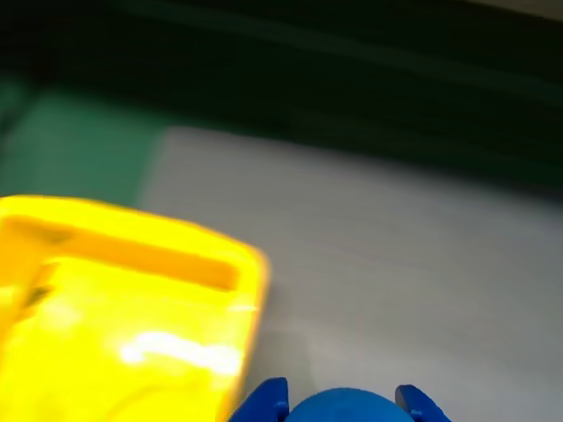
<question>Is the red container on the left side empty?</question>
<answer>The container there is yellow, not red.</answer>
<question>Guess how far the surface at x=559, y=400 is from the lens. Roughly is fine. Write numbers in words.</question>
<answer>one hundred seventy-nine millimetres</answer>
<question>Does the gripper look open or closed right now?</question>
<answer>The gripper looks open, with its two blue tips apart.</answer>
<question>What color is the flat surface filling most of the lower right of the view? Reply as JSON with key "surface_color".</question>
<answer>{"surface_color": "grey"}</answer>
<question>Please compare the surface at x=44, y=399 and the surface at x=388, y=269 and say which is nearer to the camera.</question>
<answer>the surface at x=44, y=399</answer>
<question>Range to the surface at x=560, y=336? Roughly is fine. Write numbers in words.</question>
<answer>one hundred ninety-five millimetres</answer>
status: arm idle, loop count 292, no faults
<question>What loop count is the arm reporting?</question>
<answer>The arm reports a loop count of 292.</answer>
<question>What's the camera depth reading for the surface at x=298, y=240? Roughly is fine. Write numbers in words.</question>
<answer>two hundred seventeen millimetres</answer>
